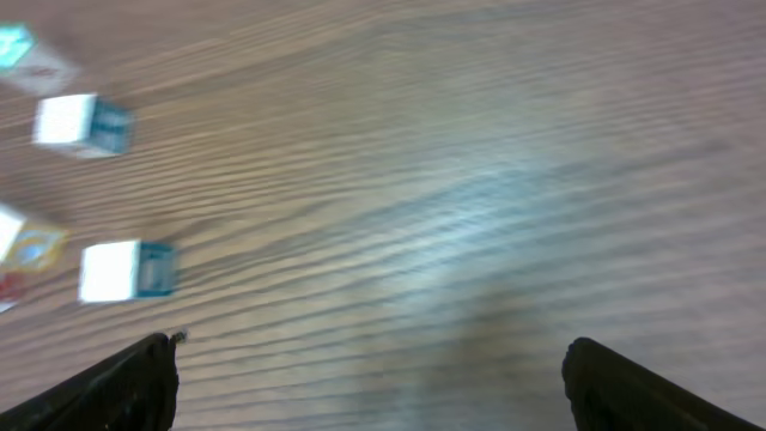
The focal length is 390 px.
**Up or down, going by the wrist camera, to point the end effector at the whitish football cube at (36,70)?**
Looks like up.

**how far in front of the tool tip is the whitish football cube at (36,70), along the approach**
Looks like 19.5 centimeters.

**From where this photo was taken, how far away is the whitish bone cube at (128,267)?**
I'd say 20.1 centimeters.

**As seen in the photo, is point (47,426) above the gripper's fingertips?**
No.

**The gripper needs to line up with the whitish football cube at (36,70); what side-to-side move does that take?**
Something like 22.6 centimeters left.

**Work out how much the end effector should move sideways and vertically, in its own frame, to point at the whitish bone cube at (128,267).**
Shift 13.1 centimeters left and 3.8 centimeters down.

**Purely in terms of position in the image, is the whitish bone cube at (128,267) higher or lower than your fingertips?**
In the image, the whitish bone cube at (128,267) appears higher than the fingertips.

